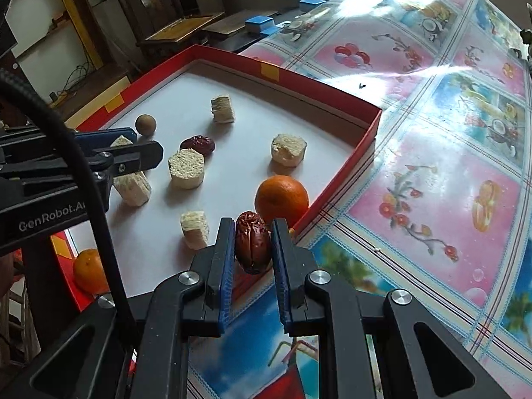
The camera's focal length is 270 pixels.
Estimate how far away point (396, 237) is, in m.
0.156
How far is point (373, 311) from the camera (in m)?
0.065
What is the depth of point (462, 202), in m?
0.155
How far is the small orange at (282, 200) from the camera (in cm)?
17.3
